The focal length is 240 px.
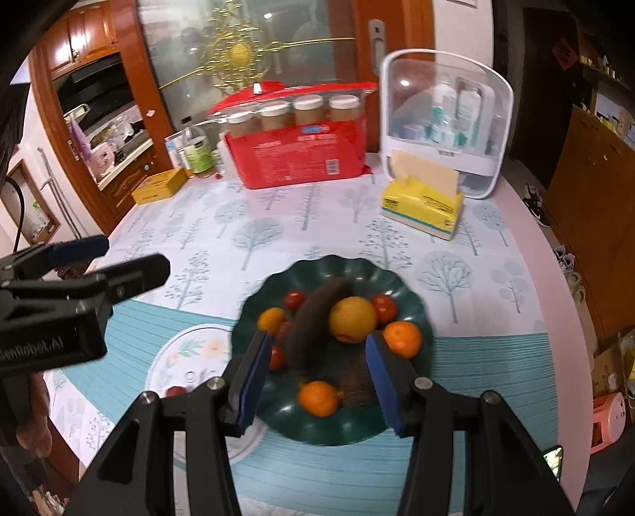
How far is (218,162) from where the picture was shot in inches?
23.59

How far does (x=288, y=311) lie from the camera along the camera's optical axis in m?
0.320

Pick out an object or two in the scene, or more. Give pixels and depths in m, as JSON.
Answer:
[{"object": "dark green wavy plate", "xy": [411, 308], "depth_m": 0.282}, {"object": "tangerine", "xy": [403, 337], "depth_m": 0.240}, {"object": "long dark fruit", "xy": [314, 330], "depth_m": 0.251}]

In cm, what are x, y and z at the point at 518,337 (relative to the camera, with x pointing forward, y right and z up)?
(24.7, 28.2, -9.1)

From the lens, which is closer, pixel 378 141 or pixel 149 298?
pixel 149 298

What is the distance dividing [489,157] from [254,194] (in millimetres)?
508

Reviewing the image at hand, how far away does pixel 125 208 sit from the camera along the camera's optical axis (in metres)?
1.166

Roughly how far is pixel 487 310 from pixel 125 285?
389 millimetres

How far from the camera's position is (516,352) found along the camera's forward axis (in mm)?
236

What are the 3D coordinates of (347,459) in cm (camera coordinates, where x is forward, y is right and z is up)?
(20.2, 3.0, -19.9)

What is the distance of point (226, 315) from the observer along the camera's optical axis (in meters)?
0.333

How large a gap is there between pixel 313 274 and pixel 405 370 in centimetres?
25.9

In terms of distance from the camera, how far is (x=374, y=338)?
4.28 inches

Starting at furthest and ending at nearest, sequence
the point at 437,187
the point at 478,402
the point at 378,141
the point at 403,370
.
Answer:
the point at 378,141 → the point at 437,187 → the point at 403,370 → the point at 478,402

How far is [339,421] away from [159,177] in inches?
31.51

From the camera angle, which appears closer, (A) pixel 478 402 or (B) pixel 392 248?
(A) pixel 478 402

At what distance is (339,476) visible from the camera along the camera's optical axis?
19.0cm

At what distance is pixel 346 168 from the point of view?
0.488m
